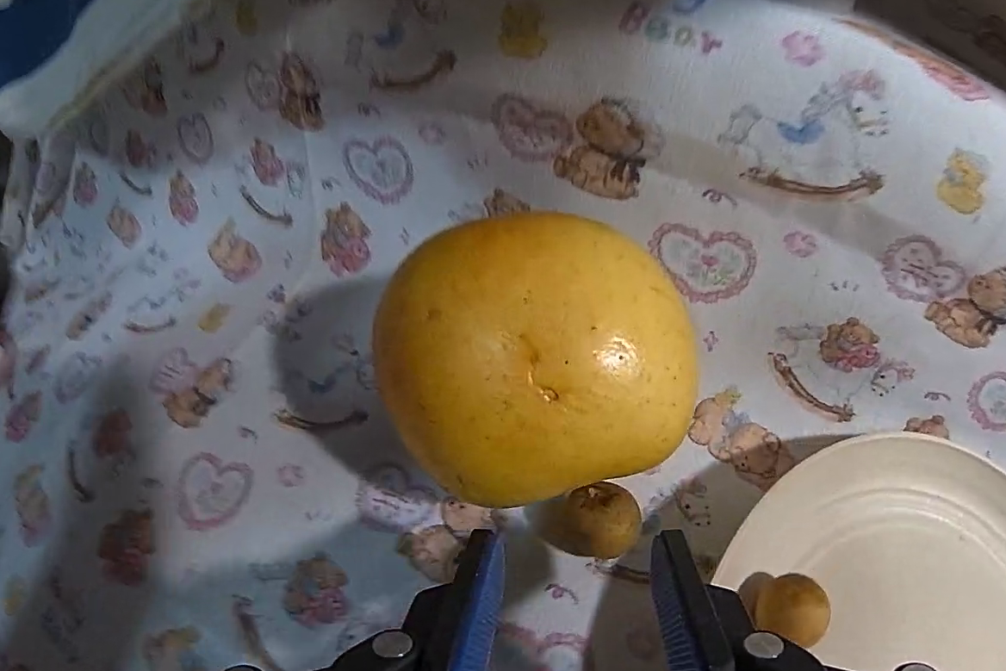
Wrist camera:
Centring the teddy-bear printed cloth at (750, 189) horizontally in the photo means moving it to the left.
The side of the image the small tan fruit at (793, 607) must move toward to reach the small brown fruit at (591, 517) is the left.
To place the cream plate at (922, 603) at the small brown fruit at (591, 517), the robot would have to move it horizontally to the left in the image.
In image terms, the vertical direction the small tan fruit at (793, 607) must move to reach the teddy-bear printed cloth at (750, 189) is up.
If the cream plate at (922, 603) were picked up and set down at the large yellow pear-like fruit at (535, 357), it would have traveled across the image to the left.
The large yellow pear-like fruit at (535, 357) is the target; the vertical direction the cream plate at (922, 603) needs to travel in the image is up.
